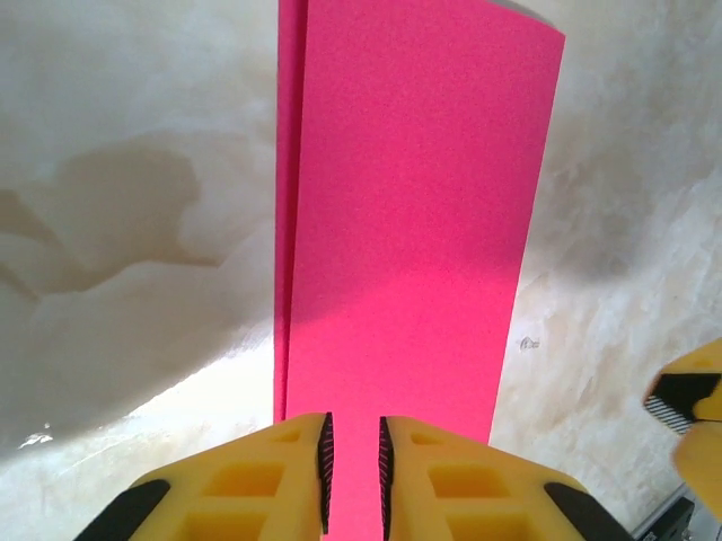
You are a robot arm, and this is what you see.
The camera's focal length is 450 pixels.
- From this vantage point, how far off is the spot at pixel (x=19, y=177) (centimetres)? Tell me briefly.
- 7.6 cm.
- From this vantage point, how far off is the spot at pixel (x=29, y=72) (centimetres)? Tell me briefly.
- 7.3 cm.
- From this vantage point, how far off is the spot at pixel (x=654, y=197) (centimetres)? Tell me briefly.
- 21.7 cm.
